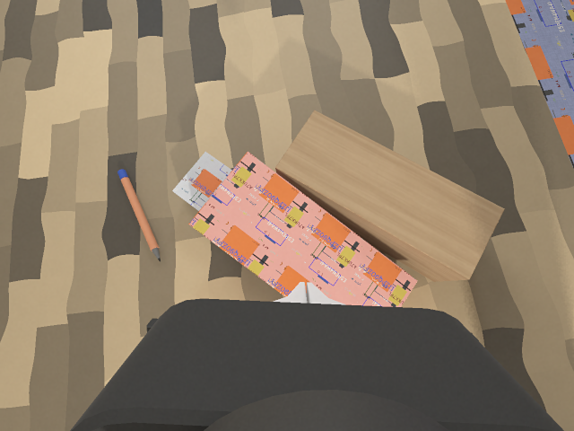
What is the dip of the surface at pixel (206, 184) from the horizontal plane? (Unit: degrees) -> 0
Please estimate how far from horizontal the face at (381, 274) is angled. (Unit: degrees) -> 12
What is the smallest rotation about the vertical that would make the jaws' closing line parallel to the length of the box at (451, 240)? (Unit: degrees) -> 30
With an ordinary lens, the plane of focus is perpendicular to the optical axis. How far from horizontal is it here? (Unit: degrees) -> 14
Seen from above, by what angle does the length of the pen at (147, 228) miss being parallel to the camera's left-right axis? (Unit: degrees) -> 61
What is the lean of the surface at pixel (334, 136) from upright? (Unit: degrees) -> 90
